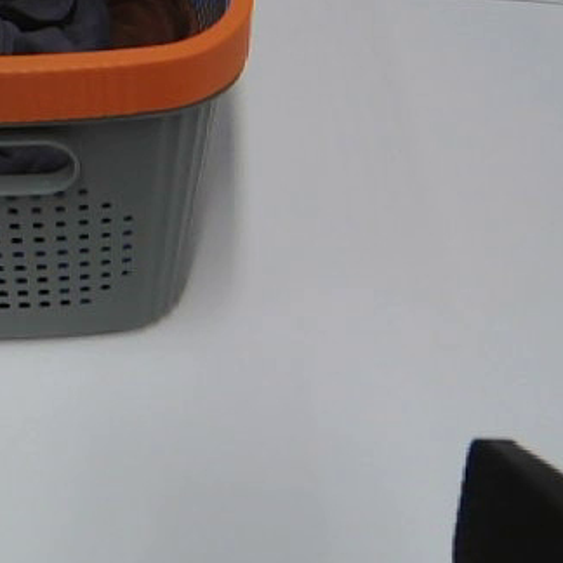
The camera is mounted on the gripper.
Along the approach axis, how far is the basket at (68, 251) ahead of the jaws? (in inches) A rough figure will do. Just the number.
11

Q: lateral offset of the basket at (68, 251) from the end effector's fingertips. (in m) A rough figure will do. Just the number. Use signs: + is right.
-0.05

